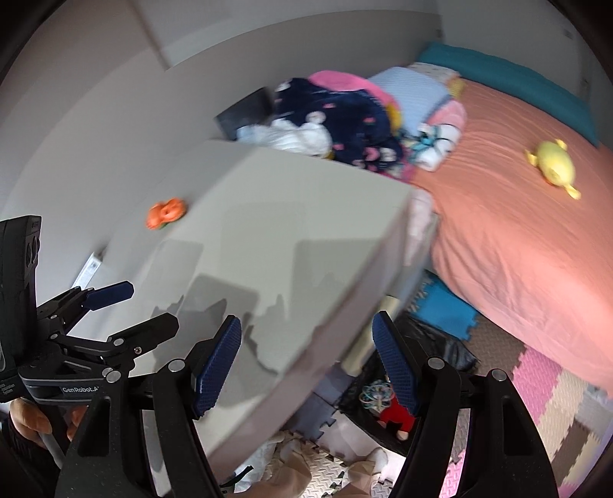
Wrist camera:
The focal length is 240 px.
If I'm looking through this camera, how far away is the surface at (x=378, y=200)?
A) 14.0 cm
B) 43.0 cm
C) 75.3 cm
D) 24.5 cm
Answer: D
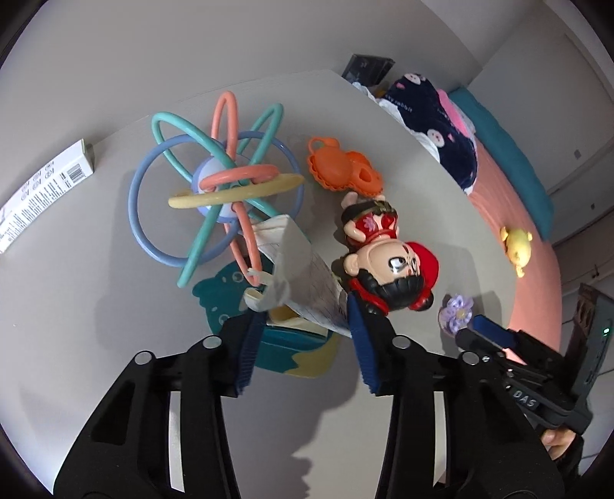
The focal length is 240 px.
If I'm looking through this camera, how far away is the surface at (x=170, y=268)?
A) 27.7 cm
B) 14.2 cm
Answer: B
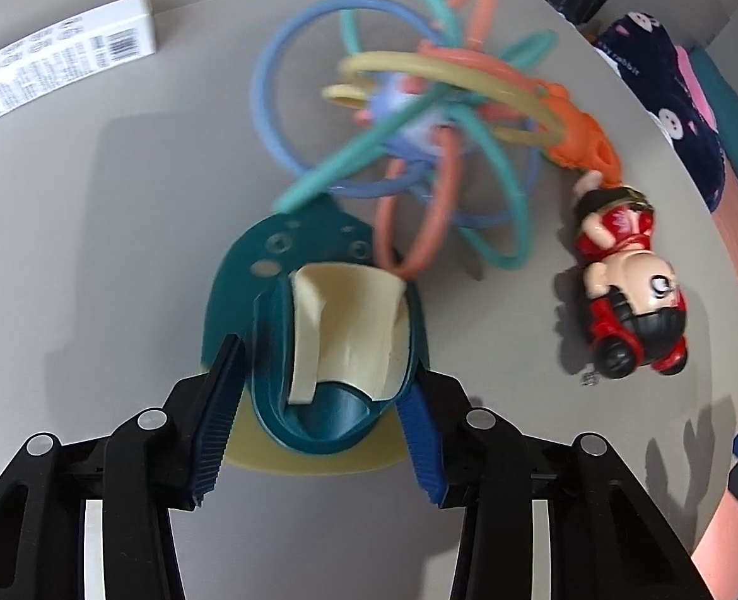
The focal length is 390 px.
If I'm looking through this camera, how far away is the surface at (x=108, y=108)?
A) 3.7 cm
B) 7.0 cm
C) 13.3 cm
D) 25.3 cm
Answer: C
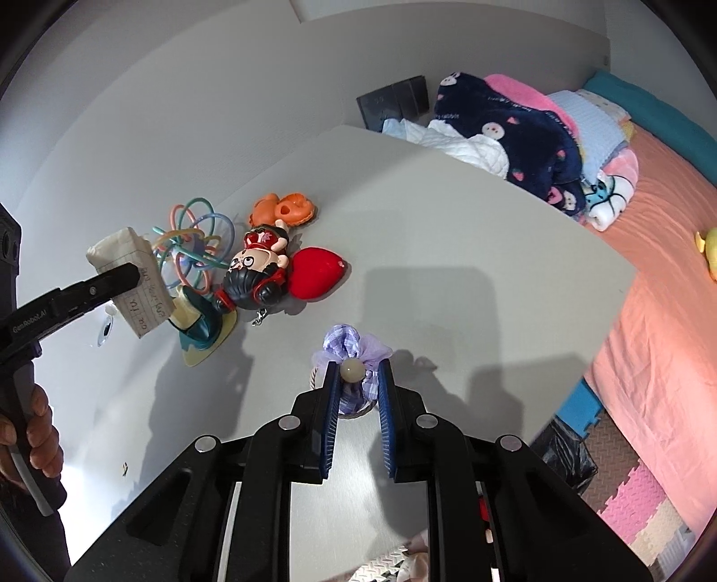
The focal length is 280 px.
If I'm looking through this camera, how far away is the surface at (x=357, y=336)?
A) 6.1 cm
B) 12.3 cm
Answer: B
